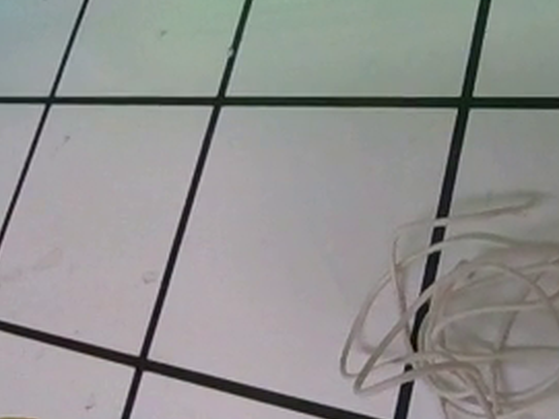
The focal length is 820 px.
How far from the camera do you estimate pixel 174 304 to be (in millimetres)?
288

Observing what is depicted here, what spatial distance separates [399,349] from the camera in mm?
238

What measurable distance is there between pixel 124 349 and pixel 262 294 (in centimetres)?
6.0

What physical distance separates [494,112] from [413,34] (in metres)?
0.044

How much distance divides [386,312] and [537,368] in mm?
47

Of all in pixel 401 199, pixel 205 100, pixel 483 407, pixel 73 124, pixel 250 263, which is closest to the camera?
pixel 483 407

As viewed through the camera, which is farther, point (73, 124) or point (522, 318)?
point (73, 124)

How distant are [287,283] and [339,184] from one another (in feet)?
0.119

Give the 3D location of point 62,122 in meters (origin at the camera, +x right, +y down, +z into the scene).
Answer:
(-0.095, -0.038, 0.357)

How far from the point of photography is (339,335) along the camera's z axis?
249mm

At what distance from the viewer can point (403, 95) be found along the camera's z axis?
0.868 ft

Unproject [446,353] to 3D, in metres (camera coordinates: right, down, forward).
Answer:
(0.046, 0.039, 0.226)

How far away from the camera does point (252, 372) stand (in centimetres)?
26.1

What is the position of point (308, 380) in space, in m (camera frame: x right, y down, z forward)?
(0.009, 0.051, 0.250)

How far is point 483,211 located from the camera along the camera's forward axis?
236 millimetres

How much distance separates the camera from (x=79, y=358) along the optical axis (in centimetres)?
30.4

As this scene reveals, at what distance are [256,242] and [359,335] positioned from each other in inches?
2.05

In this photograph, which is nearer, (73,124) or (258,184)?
(258,184)

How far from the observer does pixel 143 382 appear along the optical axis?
284 mm

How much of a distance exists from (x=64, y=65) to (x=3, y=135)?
44mm

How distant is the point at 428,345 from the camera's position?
233 mm

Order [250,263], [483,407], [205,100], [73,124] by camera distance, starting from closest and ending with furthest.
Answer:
[483,407], [250,263], [205,100], [73,124]

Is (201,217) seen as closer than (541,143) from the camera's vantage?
No
